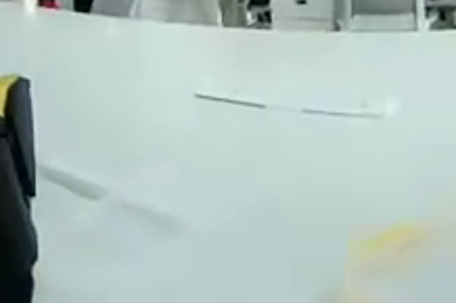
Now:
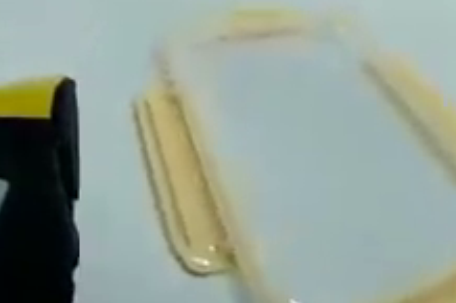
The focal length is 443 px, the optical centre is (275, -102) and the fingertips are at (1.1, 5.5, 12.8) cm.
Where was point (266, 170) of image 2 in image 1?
out of view
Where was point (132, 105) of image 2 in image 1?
out of view
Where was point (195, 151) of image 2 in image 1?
out of view
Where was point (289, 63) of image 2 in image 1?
[445, 261]
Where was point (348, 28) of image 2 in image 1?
out of view
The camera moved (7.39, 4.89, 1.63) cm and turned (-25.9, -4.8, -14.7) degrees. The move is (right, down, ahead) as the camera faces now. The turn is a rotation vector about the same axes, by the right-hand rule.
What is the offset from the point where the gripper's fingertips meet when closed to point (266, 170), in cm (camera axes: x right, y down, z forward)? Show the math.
Same point in image 1: out of view, so can't triangulate
Estimated depth ≈ 18.9 cm
Right of the camera ≈ -0.4 cm
Down from the camera ≈ 13.5 cm
Offset = (right, down, depth) - fingertips = (-0.4, 13.5, 18.9) - (1.1, 5.5, 12.8) = (-1.5, 8.0, 6.1) cm
Would closing now pinch that exact spot? no
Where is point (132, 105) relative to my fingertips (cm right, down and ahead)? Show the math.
Same point in image 1: out of view, so can't triangulate
Estimated depth ≈ 21.0 cm
Right of the camera ≈ -7.7 cm
Down from the camera ≈ 11.1 cm
Offset = (right, down, depth) - fingertips = (-7.7, 11.1, 21.0) - (1.1, 5.5, 12.8) = (-8.8, 5.6, 8.2) cm
Would closing now pinch that exact spot? no
